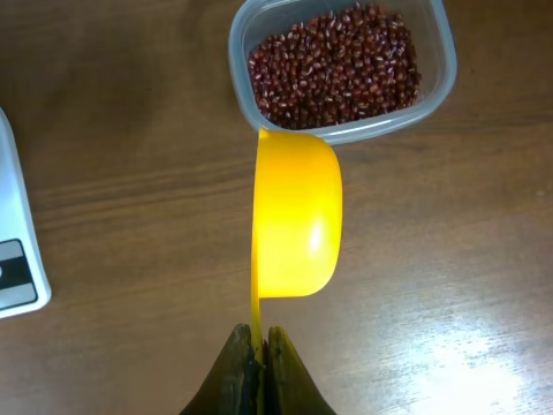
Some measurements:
For this image, determine the depth of the surface at <33, 201>. Use inches. Roughly is fine. Write numbers in words.
thirteen inches

For this image, determine the depth of the bright yellow plastic scoop @ <296, 219>. Use inches. Roughly is fine. Write numbers in words.
five inches

For this image, determine the depth of the surface at <319, 114>. Use inches. Roughly is fine. Write numbers in words.
twelve inches

For this image, determine the depth of the surface at <288, 148>. Use inches. Roughly is fine. Write numbers in words.
five inches

For this image, determine the depth of the surface at <417, 360>. Use inches. Roughly is fine. Write numbers in words.
thirteen inches

